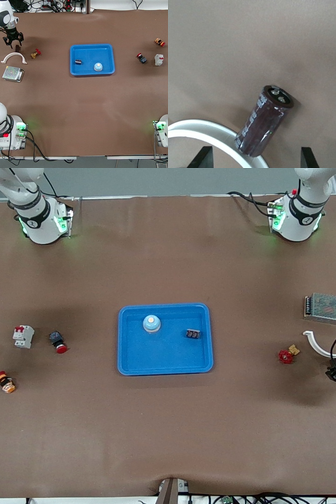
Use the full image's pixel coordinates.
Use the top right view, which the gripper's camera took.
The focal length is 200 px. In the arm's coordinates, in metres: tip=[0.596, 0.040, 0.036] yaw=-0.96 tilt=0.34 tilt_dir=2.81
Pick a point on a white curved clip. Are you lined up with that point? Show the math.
White curved clip: pixel (223, 138)
Spot straight below the gripper: (262, 150)
Error right in the image ~ -0.042 m
Error up in the image ~ 0.001 m
Image right, in the arm's axes = (cos(yaw), sin(yaw)) = (cos(-0.96), sin(-0.96)) = (0.574, -0.819)
Image up, in the arm's axes = (-sin(yaw), cos(yaw)) = (0.819, 0.574)
Move = error right * image right + error up * image up = -0.042 * (0.574, -0.819) + 0.001 * (0.819, 0.574) = (-0.023, 0.035) m
Goal = tip + move = (0.596, 0.040) + (-0.023, 0.035) = (0.573, 0.075) m
Distance to move = sqrt((-0.023)**2 + 0.035**2) = 0.042 m
Lined up (within 0.02 m)? 0.042 >= 0.02, so no
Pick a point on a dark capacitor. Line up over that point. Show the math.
Dark capacitor: pixel (264, 121)
Spot straight below the gripper: (262, 150)
Error right in the image ~ 0.005 m
Error up in the image ~ 0.031 m
Image right, in the arm's axes = (cos(yaw), sin(yaw)) = (cos(-0.96), sin(-0.96)) = (0.574, -0.819)
Image up, in the arm's axes = (-sin(yaw), cos(yaw)) = (0.819, 0.574)
Move = error right * image right + error up * image up = 0.005 * (0.574, -0.819) + 0.031 * (0.819, 0.574) = (0.028, 0.014) m
Goal = tip + move = (0.596, 0.040) + (0.028, 0.014) = (0.624, 0.054) m
Distance to move = sqrt(0.028**2 + 0.014**2) = 0.031 m
Already lined up (within 0.02 m)? 0.031 >= 0.02, so no
